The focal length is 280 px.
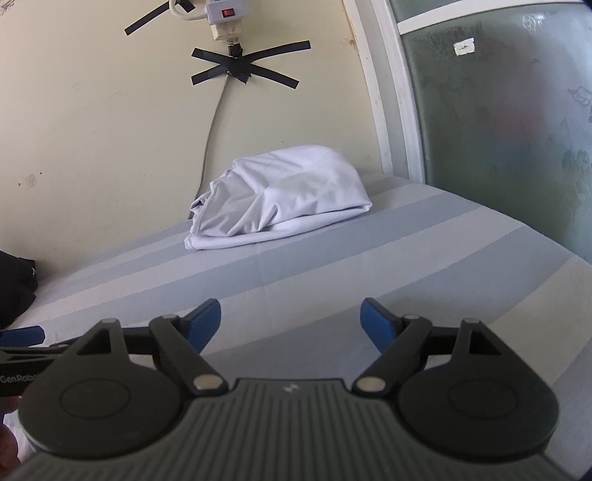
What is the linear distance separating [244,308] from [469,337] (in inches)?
7.46

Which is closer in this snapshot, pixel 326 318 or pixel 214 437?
pixel 214 437

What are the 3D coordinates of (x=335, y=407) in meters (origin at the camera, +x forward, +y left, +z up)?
(0.050, -0.007, -0.033)

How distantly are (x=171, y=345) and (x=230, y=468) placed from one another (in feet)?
0.154

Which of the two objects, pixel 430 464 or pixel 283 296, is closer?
pixel 430 464

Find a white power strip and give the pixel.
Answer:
(225,13)

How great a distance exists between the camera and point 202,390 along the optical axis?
0.174 ft

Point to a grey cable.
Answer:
(210, 129)

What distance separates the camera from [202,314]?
0.372 feet

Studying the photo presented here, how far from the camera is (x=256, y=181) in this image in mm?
377

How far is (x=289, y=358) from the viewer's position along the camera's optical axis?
164 millimetres

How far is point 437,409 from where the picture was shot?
46 millimetres

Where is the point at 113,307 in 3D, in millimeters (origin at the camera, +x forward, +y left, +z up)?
(264, 220, -70)

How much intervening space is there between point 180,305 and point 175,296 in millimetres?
22

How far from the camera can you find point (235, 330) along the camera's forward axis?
0.205 m

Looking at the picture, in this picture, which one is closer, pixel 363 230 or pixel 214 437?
pixel 214 437

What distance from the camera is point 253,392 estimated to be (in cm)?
5.4

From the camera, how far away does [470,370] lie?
0.055 metres

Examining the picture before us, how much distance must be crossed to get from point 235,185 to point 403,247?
0.798 feet
